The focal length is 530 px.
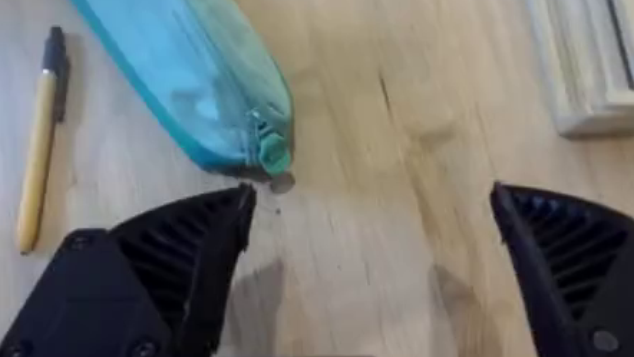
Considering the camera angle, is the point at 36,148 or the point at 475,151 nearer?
the point at 36,148

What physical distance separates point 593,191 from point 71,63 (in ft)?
1.247

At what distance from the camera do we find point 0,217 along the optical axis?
0.342 metres

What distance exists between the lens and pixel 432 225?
357 mm

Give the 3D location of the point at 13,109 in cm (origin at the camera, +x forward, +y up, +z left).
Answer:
(35.9, 4.5, 19.4)

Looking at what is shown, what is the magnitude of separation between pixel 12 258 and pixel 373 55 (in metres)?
0.269

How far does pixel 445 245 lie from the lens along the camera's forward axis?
354 millimetres

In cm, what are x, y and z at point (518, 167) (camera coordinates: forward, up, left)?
(37.4, 0.8, -14.9)

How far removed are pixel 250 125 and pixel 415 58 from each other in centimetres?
15.2

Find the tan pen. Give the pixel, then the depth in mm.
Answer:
[40,146], 346 mm

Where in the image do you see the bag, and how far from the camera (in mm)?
[158,40], 321 mm

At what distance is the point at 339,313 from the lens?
33.8 centimetres

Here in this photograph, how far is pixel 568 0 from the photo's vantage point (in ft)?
1.278

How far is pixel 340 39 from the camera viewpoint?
389 millimetres

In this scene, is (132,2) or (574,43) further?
(574,43)

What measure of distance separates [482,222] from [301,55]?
0.177 m

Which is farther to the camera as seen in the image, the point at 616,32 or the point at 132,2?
the point at 616,32

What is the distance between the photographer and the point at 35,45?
1.219 ft

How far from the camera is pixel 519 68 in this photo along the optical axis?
39.6 cm

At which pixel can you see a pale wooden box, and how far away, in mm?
(617, 25), 361 mm
